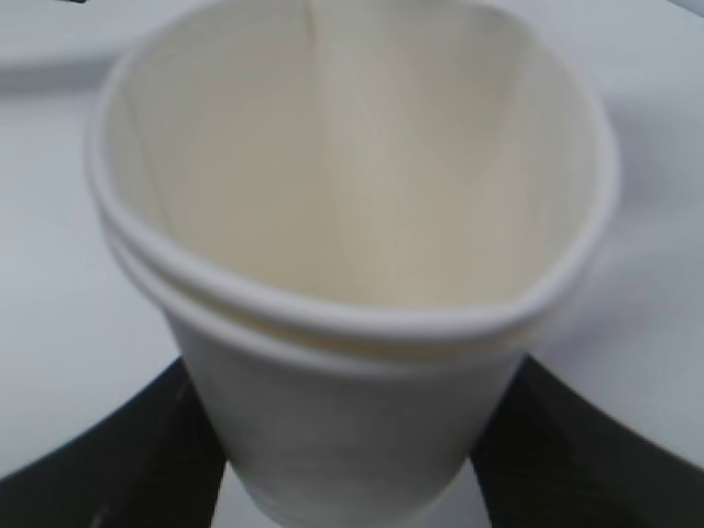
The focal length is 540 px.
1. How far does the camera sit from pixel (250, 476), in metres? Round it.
About 0.11m.
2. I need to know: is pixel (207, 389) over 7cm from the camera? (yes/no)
yes
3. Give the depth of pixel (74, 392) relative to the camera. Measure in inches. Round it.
Around 8in.
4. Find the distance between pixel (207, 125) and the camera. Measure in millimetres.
101mm, roughly.
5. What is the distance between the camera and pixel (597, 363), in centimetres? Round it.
The camera is 20cm from pixel (597, 363).
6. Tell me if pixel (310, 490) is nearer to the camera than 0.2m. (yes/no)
yes
